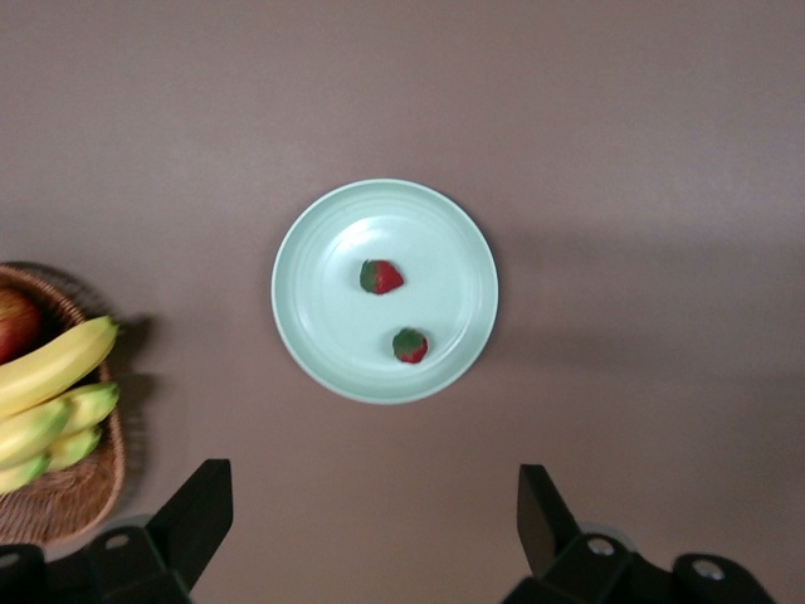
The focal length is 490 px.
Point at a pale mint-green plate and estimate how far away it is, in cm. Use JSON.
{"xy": [336, 327], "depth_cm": 45.2}
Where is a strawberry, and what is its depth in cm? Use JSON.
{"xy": [381, 277], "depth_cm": 41.8}
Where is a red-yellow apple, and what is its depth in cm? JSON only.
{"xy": [20, 320], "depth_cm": 41.4}
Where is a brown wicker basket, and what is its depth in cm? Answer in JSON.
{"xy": [66, 502], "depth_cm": 48.7}
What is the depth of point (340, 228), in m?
0.43
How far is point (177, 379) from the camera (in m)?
0.47
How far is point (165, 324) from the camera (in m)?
0.46
